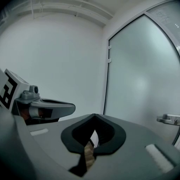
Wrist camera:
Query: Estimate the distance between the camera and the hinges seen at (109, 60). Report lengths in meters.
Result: 0.759 meters
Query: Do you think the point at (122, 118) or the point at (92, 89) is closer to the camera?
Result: The point at (122, 118)
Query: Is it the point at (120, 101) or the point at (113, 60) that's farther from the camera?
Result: The point at (113, 60)
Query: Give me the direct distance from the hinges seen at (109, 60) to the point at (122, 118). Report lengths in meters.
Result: 0.838 meters
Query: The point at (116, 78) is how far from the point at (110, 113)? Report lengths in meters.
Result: 0.469 meters
